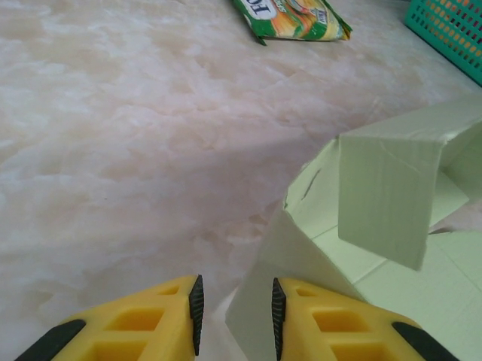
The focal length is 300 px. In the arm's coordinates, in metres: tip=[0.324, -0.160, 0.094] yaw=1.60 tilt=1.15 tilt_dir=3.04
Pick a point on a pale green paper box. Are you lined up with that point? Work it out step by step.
Pale green paper box: pixel (395, 174)
Where the gripper would land, going straight down: (195, 340)
Gap right in the image ≈ 0.045 m
Gap up in the image ≈ 0.033 m
Image right, in the arm's axes = (cos(yaw), sin(yaw)) = (cos(1.60), sin(1.60)) = (-0.029, 1.000)
Image up, in the arm's axes = (-sin(yaw), cos(yaw)) = (-1.000, -0.029)
Move = gap right × image right + gap up × image up = 0.045 × (-0.029, 1.000) + 0.033 × (-1.000, -0.029) = (-0.034, 0.044) m
Target = tip + move = (0.324, -0.160) + (-0.034, 0.044) = (0.290, -0.116) m
Distance to move = √((-0.034)² + 0.044²) = 0.056 m
Lined up (within 0.02 m)? 0.056 ≥ 0.02, so no
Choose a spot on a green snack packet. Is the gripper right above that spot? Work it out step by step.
Green snack packet: pixel (282, 19)
Where the gripper would land, going straight down: (195, 340)
Gap right in the image ≈ 0.067 m
Gap up in the image ≈ 0.343 m
Image right, in the arm's axes = (cos(yaw), sin(yaw)) = (cos(1.60), sin(1.60)) = (-0.029, 1.000)
Image up, in the arm's axes = (-sin(yaw), cos(yaw)) = (-1.000, -0.029)
Move = gap right × image right + gap up × image up = 0.067 × (-0.029, 1.000) + 0.343 × (-1.000, -0.029) = (-0.345, 0.057) m
Target = tip + move = (0.324, -0.160) + (-0.345, 0.057) = (-0.021, -0.103) m
Distance to move = √((-0.345)² + 0.057²) = 0.350 m
Lined up (within 0.02 m)? 0.350 ≥ 0.02, so no
